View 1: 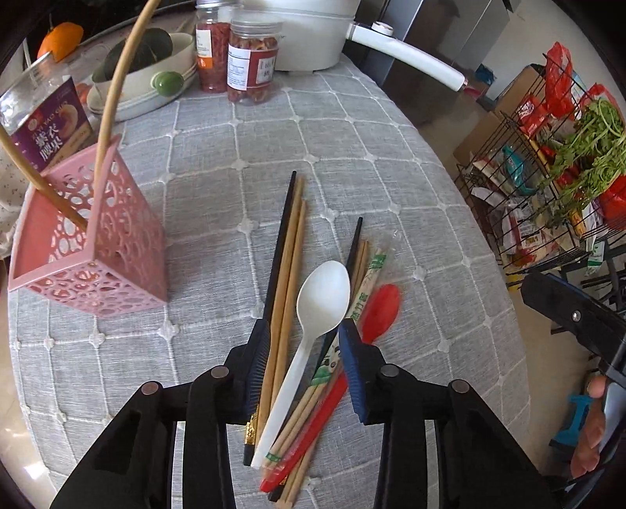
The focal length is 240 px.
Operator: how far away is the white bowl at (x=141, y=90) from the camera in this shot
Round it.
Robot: 18 cm
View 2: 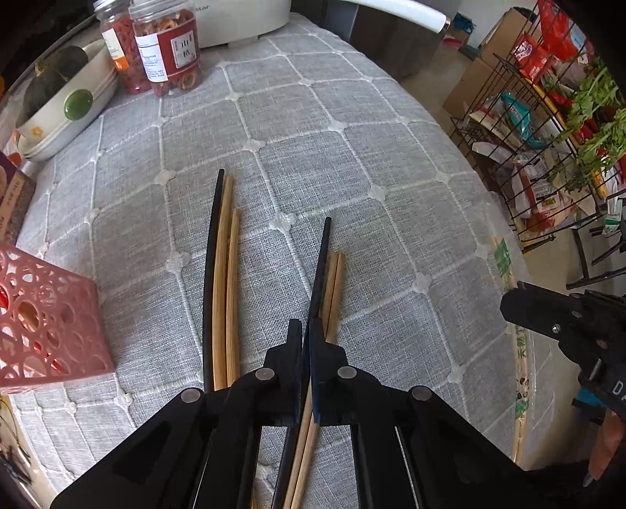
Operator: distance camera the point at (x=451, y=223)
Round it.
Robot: 16 cm
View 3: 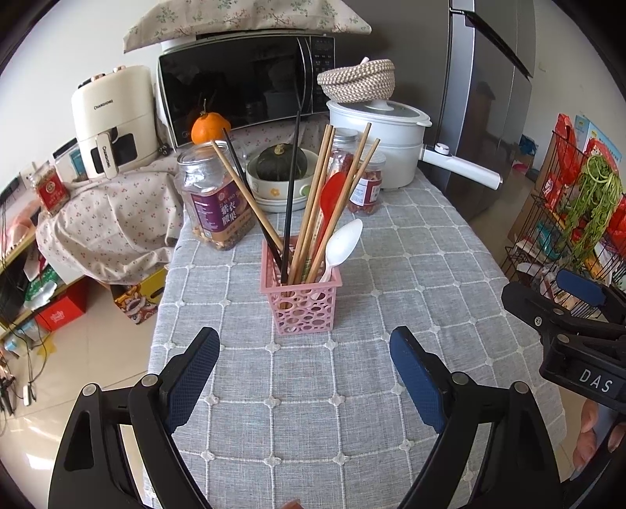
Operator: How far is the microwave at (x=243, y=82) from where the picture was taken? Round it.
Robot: 44 cm
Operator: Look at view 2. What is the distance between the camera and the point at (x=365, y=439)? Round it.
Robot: 5 cm
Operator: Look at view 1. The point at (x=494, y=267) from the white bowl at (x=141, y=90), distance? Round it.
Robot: 48 cm
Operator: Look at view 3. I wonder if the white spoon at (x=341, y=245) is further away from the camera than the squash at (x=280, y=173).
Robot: no
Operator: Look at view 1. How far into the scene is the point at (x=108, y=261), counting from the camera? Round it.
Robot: 8 cm
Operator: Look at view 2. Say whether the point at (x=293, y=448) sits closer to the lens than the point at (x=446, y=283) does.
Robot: yes
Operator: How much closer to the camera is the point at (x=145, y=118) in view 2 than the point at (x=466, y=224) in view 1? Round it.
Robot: 8 cm
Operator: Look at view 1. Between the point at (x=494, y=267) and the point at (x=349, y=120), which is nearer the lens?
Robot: the point at (x=494, y=267)
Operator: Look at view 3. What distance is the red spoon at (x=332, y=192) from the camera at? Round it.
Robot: 24 cm
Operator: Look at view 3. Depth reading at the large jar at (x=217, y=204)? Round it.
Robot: 33 cm
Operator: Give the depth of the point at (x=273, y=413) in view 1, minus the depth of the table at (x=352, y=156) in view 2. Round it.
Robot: -4 cm
